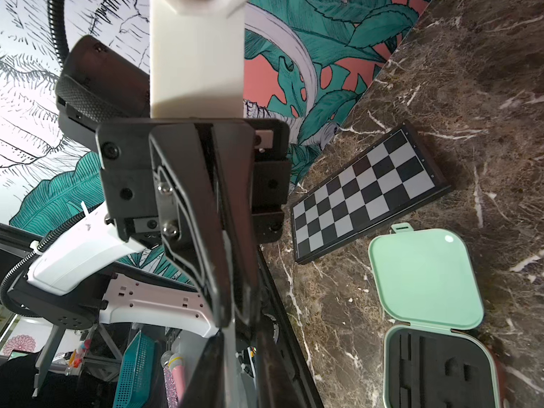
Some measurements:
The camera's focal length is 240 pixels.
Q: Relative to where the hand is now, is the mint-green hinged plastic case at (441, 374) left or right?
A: right
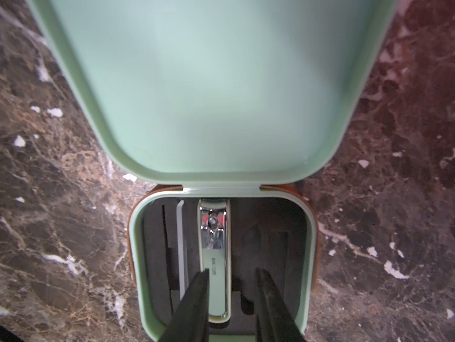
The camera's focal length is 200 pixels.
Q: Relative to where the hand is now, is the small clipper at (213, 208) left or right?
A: left
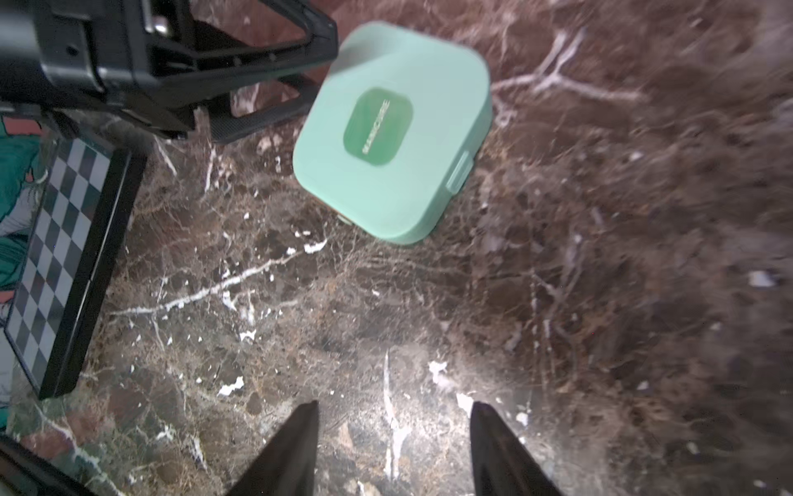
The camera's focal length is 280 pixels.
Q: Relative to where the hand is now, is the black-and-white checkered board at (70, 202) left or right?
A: left
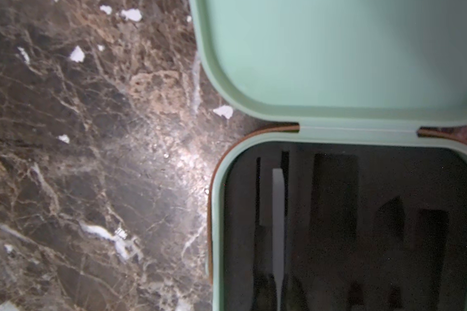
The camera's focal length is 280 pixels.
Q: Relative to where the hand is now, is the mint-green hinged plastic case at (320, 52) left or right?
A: right
